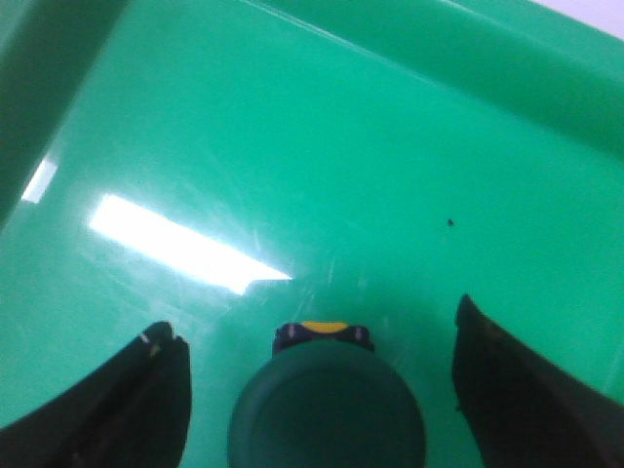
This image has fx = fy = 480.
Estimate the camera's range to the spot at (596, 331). 0.178 m
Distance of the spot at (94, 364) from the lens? 0.173 m
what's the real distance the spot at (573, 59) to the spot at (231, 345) 0.153 m
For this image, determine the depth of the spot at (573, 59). 0.161 m
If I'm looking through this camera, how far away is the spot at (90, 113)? 0.184 m
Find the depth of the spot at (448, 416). 0.172 m
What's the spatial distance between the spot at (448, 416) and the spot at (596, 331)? 0.063 m
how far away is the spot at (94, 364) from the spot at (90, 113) 0.093 m
